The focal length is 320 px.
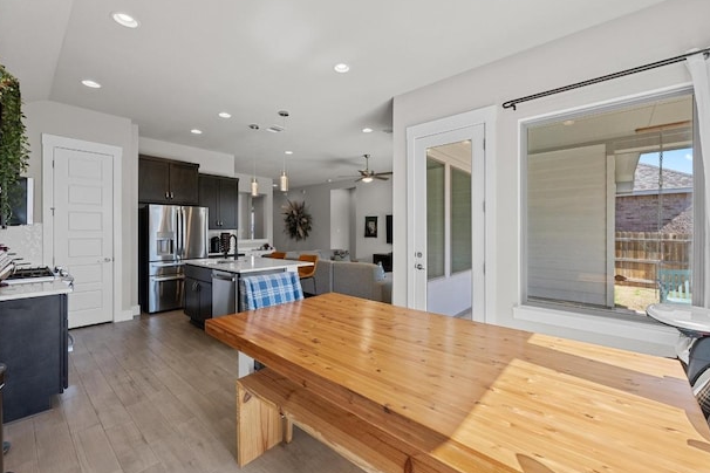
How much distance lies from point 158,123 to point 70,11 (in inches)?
96.7

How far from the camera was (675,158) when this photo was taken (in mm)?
2094

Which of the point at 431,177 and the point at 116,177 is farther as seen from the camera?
the point at 116,177

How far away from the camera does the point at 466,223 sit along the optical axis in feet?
9.78

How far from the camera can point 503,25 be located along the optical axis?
223cm

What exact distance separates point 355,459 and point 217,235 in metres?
5.87

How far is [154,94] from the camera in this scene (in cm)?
348

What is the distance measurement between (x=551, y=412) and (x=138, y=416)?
254cm

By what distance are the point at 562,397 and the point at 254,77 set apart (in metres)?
3.34

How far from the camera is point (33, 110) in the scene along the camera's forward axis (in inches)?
148

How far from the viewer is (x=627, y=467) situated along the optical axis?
2.28 ft

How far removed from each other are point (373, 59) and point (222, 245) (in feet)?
10.6

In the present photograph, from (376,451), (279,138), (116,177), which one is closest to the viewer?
(376,451)

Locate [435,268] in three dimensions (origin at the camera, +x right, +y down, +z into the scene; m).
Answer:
(0.82, 0.32, 3.22)

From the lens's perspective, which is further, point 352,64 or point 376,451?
point 352,64

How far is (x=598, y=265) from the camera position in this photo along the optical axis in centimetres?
237

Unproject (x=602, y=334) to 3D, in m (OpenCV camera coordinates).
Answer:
(1.79, 0.70, 2.28)

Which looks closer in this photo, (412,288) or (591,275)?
(591,275)

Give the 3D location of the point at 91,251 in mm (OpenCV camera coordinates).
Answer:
(-3404, 185, 4150)

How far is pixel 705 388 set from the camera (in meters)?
1.14

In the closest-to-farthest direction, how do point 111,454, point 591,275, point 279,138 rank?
point 111,454
point 591,275
point 279,138

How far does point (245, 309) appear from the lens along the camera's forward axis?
2.16 metres

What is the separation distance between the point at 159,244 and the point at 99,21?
3304 millimetres
